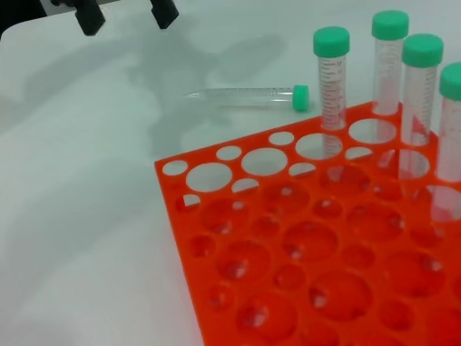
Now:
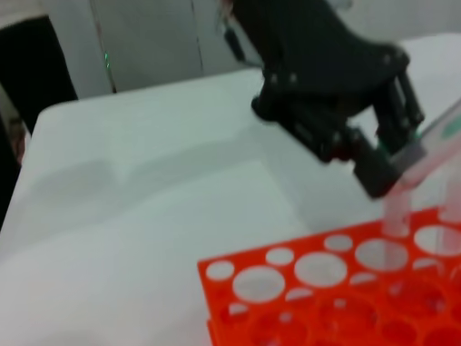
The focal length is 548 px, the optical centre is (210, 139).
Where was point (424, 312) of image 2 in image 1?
[351, 193]
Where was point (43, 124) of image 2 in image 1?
[7, 42]
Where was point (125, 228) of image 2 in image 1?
[93, 137]
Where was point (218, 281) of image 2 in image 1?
[173, 177]
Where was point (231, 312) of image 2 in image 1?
[187, 203]
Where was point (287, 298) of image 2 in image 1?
[233, 187]
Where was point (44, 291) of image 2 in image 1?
[20, 196]
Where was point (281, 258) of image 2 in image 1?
[230, 154]
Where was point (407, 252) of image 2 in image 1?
[341, 142]
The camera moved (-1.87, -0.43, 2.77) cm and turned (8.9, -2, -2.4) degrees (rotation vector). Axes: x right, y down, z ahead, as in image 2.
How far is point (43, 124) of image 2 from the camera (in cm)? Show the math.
Same point in image 1: (7, 42)
Lens distortion: small
Without the rotation = (7, 42) rotated by (-8.9, 2, 2.4) degrees = (34, 121)
Parallax in x = 34 - 43 = -9 px, too small to triangulate
Depth ≈ 69.0 cm
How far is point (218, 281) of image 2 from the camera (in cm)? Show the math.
Same point in image 1: (173, 177)
Lens distortion: small
Without the rotation = (173, 177) rotated by (-8.9, 2, 2.4) degrees = (188, 263)
Parallax in x = 188 - 218 = -30 px
Pixels from centre = 188 - 210 = -22 px
Depth = (focal length * move right - pixels from centre * move ahead) / parallax = (548 * (-1.87) - (-22) * 2.77) / (-30) = (-1024.76 - (-60.94)) / (-30) = -963.82 / (-30) = 32.1 cm
